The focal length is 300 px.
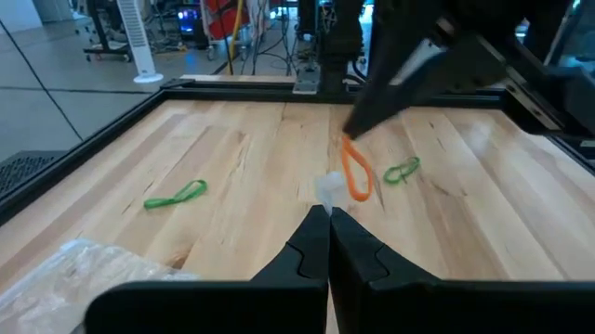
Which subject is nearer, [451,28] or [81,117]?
[451,28]

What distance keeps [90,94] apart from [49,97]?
0.37 meters

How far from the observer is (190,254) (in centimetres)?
30.1

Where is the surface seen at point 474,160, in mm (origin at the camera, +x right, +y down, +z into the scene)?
(261, -15, 447)

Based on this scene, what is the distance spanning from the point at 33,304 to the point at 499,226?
45.6cm

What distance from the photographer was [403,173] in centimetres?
41.6

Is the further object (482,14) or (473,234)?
(473,234)

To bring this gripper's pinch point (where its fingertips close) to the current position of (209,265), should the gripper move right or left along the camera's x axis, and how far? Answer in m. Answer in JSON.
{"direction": "left", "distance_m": 0.097}

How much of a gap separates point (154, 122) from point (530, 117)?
573 mm

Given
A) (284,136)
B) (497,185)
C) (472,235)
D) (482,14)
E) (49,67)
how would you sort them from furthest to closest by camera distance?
(49,67)
(284,136)
(497,185)
(472,235)
(482,14)

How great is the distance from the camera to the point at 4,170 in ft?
2.31

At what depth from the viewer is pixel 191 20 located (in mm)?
3765

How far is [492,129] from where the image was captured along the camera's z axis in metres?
0.53

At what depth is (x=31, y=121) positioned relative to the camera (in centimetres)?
240.4

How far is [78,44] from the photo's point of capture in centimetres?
469.2

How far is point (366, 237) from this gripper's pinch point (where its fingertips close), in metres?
0.03

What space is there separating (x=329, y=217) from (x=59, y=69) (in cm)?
474.6

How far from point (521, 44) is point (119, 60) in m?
4.65

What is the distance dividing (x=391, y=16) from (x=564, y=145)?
50.1 centimetres

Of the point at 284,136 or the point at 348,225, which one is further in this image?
the point at 284,136

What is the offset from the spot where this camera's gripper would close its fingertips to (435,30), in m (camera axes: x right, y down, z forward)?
(0.064, -0.096, 0.054)

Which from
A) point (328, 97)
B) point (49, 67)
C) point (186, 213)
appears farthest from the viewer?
point (49, 67)

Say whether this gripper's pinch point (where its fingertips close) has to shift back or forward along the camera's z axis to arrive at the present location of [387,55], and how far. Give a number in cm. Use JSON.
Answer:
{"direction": "forward", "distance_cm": 4.8}

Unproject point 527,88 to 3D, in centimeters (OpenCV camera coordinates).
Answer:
(12.2, -4.4, 15.9)

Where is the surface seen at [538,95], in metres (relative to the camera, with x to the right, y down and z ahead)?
(0.127, -0.040, 0.158)

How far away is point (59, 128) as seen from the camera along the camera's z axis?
2.28 meters

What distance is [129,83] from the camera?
10.227 ft
